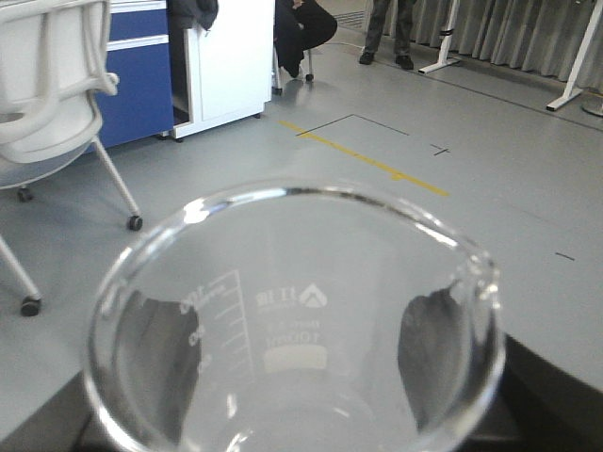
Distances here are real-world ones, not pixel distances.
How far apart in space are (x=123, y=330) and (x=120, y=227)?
5.977ft

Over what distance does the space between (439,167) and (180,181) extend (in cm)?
131.9

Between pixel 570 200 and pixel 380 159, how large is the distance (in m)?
0.925

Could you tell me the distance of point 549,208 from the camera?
2173mm

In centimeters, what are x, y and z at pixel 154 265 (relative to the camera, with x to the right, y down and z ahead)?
(-3.2, 1.2, 10.2)

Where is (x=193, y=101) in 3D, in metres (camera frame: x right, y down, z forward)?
(-0.550, -0.559, 2.400)

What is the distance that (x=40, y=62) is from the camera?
1175 millimetres

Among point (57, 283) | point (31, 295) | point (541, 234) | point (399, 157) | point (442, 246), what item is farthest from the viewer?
point (399, 157)

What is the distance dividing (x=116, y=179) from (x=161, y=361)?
5.750 feet

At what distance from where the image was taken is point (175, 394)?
100 mm

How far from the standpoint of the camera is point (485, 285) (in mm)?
98

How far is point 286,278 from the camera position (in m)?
0.111

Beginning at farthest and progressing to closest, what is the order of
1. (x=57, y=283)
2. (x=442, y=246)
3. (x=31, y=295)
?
(x=57, y=283) → (x=31, y=295) → (x=442, y=246)

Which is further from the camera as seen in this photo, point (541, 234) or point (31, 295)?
point (541, 234)

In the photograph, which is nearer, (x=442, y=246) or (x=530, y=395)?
(x=530, y=395)

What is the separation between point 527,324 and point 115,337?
167.2cm

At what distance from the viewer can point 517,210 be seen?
213.3 cm

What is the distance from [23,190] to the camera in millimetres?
1905

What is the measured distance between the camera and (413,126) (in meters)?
2.896

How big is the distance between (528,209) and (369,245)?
7.491ft

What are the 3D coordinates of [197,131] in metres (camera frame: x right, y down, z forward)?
(-0.554, -0.422, 2.504)

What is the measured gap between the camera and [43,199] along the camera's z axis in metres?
1.908
